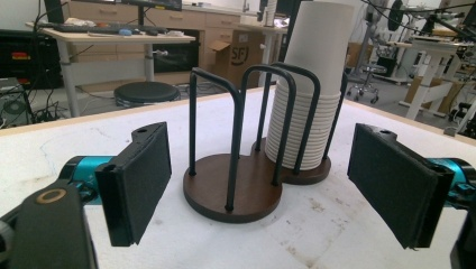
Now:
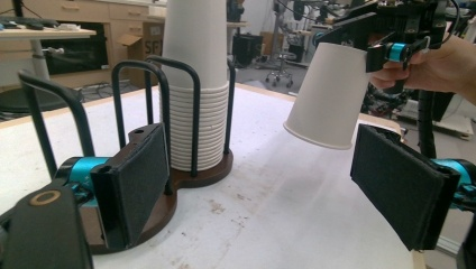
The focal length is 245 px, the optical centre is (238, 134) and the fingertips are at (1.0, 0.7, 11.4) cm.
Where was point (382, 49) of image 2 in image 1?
out of view
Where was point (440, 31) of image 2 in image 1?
out of view
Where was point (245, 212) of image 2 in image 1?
[344, 216]
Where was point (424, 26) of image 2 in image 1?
out of view
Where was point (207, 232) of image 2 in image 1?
[309, 225]
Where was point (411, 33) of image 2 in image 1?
out of view
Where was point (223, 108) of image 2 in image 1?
[333, 115]
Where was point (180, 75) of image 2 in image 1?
[301, 81]
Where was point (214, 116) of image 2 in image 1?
[324, 121]
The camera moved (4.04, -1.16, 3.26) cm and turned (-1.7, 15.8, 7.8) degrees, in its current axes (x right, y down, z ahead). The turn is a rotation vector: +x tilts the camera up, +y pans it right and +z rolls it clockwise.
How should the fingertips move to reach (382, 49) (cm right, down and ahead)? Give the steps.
In image 1: out of view, so can't triangulate
Depth ≈ 21.1 cm
Right of the camera ≈ 12.6 cm
Down from the camera ≈ -7.4 cm
From the fingertips = (right, down, depth) − fingertips = (12.6, -7.4, 21.1) − (1.0, 0.7, 11.4) = (11.6, -8.1, 9.7) cm
Is that point where the fingertips would close? no
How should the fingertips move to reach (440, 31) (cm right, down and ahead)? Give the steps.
In image 1: out of view, so can't triangulate
Depth ≈ 22.6 cm
Right of the camera ≈ 18.9 cm
Down from the camera ≈ -9.6 cm
From the fingertips = (right, down, depth) − fingertips = (18.9, -9.6, 22.6) − (1.0, 0.7, 11.4) = (17.9, -10.3, 11.2) cm
Is that point where the fingertips would close? no
